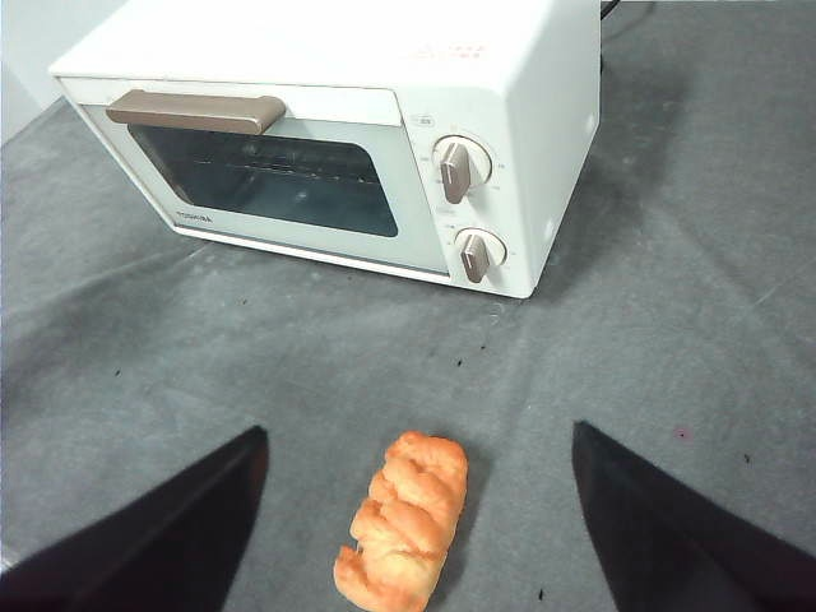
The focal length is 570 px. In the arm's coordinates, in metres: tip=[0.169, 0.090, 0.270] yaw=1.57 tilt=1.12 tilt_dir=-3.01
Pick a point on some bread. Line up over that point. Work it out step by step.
Bread: at (402, 517)
Going straight down, the gripper lands: below the picture
Offset right in the picture ≈ -0.066 m
Offset up in the picture ≈ 0.070 m
Picture right, in the arm's axes = (cos(yaw), sin(yaw)) = (cos(1.57), sin(1.57)) = (0.001, 1.000)
Picture up, in the arm's axes = (-sin(yaw), cos(yaw)) = (-1.000, 0.001)
Move = offset right × picture right + offset up × picture up = -0.066 × (0.001, 1.000) + 0.070 × (-1.000, 0.001) = (-0.070, -0.066) m
Goal = tip + move = (0.169, 0.090) + (-0.070, -0.066) = (0.099, 0.024) m
Length of the move = √((-0.070)² + (-0.066)²) = 0.096 m
Lined up before the move (within 0.02 m)? 0.096 ≥ 0.02, so no
